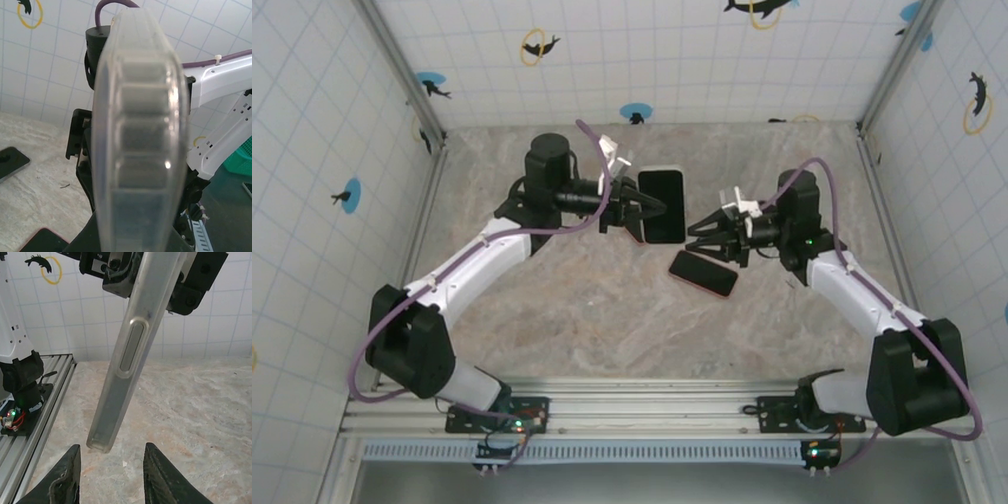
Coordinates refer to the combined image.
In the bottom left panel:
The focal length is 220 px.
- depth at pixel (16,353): 424 mm
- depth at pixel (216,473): 372 mm
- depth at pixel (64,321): 741 mm
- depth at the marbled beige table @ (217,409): 515 mm
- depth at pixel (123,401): 82 mm
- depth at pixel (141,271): 62 mm
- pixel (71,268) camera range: 653 mm
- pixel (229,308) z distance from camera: 735 mm
